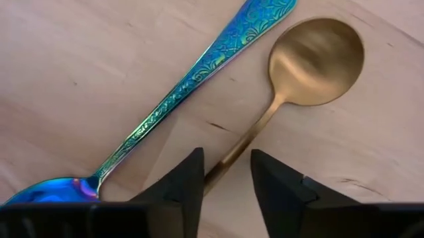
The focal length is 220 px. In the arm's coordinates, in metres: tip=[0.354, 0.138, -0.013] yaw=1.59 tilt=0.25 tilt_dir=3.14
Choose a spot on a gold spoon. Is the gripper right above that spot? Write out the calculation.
Gold spoon: pixel (317, 58)
Going straight down, the gripper lands at: (231, 156)
Offset right in the picture ≈ 0.038 m
Offset up in the picture ≈ 0.047 m
Picture right, in the arm's axes = (cos(yaw), sin(yaw)) = (cos(1.59), sin(1.59)) = (-0.019, 1.000)
Picture up, in the arm's axes = (-sin(yaw), cos(yaw)) = (-1.000, -0.019)
Move = offset right × picture right + offset up × picture up = 0.038 × (-0.019, 1.000) + 0.047 × (-1.000, -0.019) = (-0.048, 0.037) m
New position = tip + move = (0.354, 0.138) + (-0.048, 0.037) = (0.306, 0.175) m
Length of the move = √((-0.048)² + 0.037²) = 0.061 m
Lined up (within 0.02 m)? 0.061 ≥ 0.02, so no
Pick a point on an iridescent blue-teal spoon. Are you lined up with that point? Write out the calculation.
Iridescent blue-teal spoon: pixel (199, 79)
Going straight down, the gripper lands at: (231, 156)
Offset right in the picture ≈ -0.016 m
Offset up in the picture ≈ 0.037 m
Picture right, in the arm's axes = (cos(yaw), sin(yaw)) = (cos(1.59), sin(1.59)) = (-0.019, 1.000)
Picture up, in the arm's axes = (-sin(yaw), cos(yaw)) = (-1.000, -0.019)
Move = offset right × picture right + offset up × picture up = -0.016 × (-0.019, 1.000) + 0.037 × (-1.000, -0.019) = (-0.037, -0.017) m
New position = tip + move = (0.354, 0.138) + (-0.037, -0.017) = (0.317, 0.121) m
Length of the move = √((-0.037)² + (-0.017)²) = 0.041 m
Lined up (within 0.02 m)? 0.041 ≥ 0.02, so no
